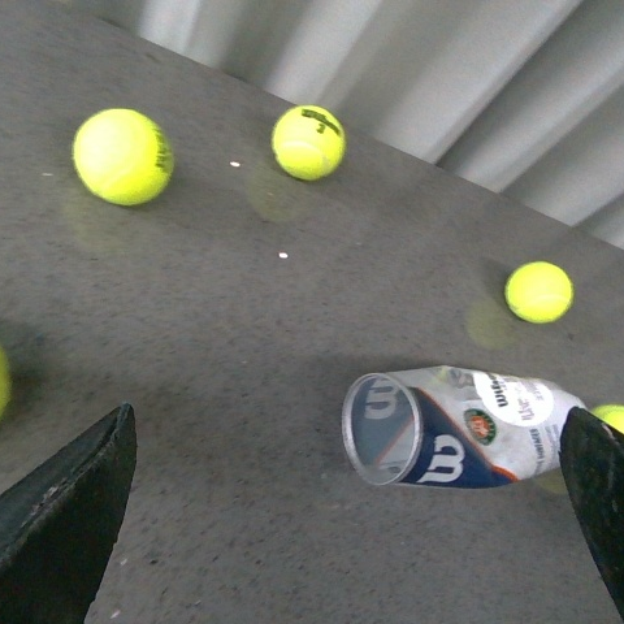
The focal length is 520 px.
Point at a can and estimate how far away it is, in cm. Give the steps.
Pixel: (440, 425)
Endpoints: (460, 486), (465, 369)
Size in pixels = sqrt((465 - 460)^2 + (486 - 369)^2) = 117 px
True size ≈ 7.7 cm
Distance = focal length * true size / size in pixels = 520 * 7.7 / 117 = 34.2 cm
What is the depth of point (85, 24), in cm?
48.2
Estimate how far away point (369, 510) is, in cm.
36.2
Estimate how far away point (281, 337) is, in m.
0.401
